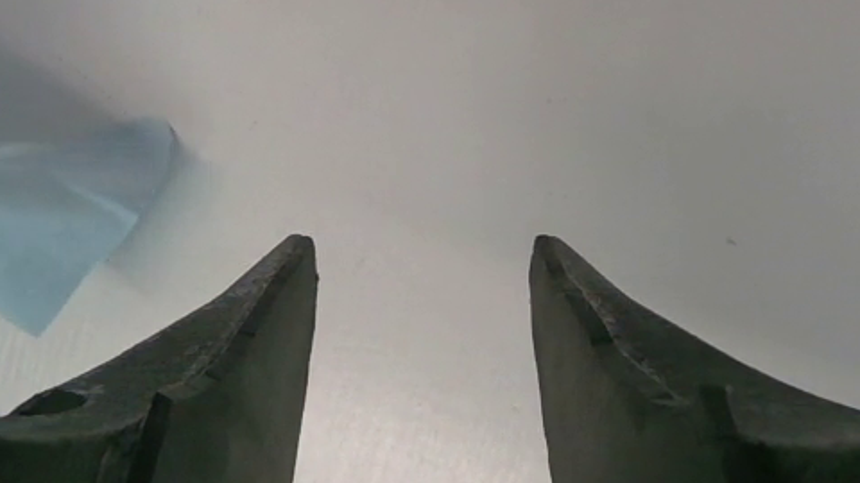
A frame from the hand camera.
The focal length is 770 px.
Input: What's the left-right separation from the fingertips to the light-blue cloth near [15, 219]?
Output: left: 4.6 inches
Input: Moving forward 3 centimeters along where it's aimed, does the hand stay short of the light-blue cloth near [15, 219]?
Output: yes
